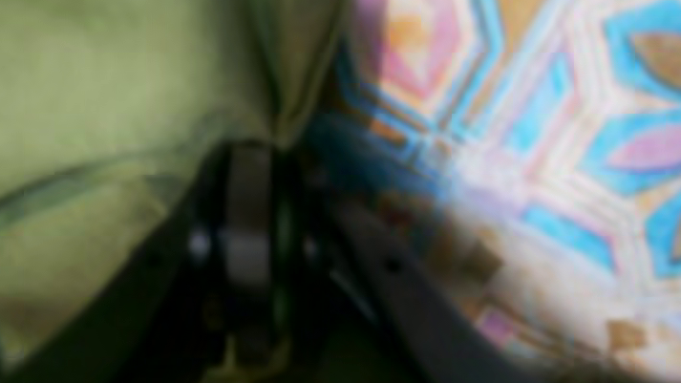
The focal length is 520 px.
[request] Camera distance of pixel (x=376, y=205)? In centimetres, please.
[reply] 12.6 centimetres
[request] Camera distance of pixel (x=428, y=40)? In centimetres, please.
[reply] 11.8 centimetres
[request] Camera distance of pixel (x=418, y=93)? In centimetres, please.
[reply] 12.0 centimetres
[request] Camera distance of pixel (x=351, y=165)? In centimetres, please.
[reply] 12.5 centimetres
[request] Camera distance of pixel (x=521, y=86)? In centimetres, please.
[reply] 11.7 centimetres
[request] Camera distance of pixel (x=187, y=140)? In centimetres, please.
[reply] 11.6 centimetres
